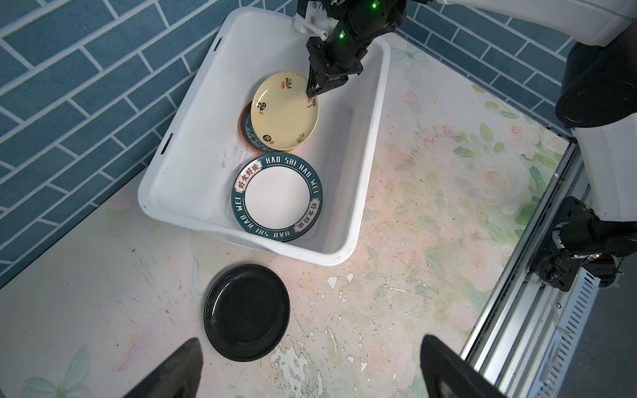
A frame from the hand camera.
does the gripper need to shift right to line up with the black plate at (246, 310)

no

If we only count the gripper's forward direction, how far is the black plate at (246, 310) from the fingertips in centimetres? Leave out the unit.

23.0

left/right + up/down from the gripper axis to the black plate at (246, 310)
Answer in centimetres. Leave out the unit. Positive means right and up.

[-11.0, -23.1]

